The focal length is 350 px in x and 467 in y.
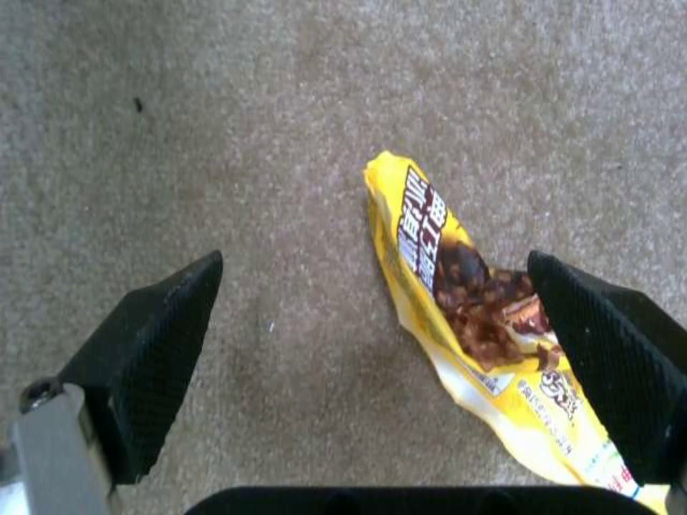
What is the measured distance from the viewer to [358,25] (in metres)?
0.190

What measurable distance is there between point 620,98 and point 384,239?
0.599 ft

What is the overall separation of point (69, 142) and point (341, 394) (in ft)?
0.509

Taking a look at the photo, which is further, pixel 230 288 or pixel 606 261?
pixel 606 261

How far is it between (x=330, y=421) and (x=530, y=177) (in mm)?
155

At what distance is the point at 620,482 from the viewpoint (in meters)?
0.167

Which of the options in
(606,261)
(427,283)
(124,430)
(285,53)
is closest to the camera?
(124,430)

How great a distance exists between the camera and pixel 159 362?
81 millimetres

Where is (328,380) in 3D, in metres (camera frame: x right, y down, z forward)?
(-0.008, 0.047, 0.174)

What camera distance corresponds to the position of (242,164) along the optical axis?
0.566 ft

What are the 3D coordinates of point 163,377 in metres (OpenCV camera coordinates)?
(-0.044, 0.022, 0.084)

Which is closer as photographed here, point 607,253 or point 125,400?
point 125,400

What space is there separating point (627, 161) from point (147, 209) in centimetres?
28.1

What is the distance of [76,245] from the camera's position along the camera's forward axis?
0.156 metres

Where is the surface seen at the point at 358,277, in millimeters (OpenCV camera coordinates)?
(7, 8, 181)

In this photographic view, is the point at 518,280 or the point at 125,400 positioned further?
the point at 518,280

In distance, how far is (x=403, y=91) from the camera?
7.58 inches

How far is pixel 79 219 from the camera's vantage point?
157mm

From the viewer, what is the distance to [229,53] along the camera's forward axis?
0.175 metres

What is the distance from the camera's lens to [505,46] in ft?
0.683

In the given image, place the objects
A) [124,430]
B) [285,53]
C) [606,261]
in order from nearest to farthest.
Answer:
[124,430] → [285,53] → [606,261]

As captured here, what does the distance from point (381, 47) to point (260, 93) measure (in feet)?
0.225

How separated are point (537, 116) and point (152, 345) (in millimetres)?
221
